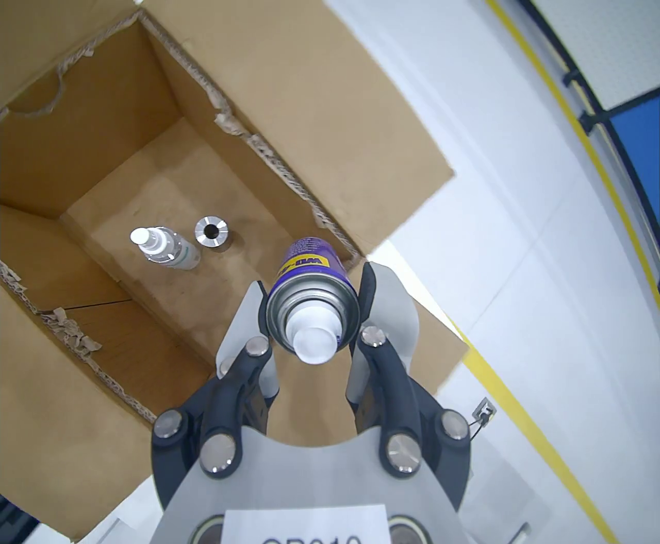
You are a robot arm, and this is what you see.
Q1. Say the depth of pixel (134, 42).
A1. Approximately 21.6cm.

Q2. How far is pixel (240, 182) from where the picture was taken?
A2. Approximately 35.5cm.

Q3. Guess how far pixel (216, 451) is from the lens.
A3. Approximately 6.1cm.

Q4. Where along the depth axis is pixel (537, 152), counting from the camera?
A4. Approximately 130.3cm.

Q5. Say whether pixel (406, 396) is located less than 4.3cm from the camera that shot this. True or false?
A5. False.

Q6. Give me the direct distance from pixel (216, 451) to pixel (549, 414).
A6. Approximately 197.5cm.

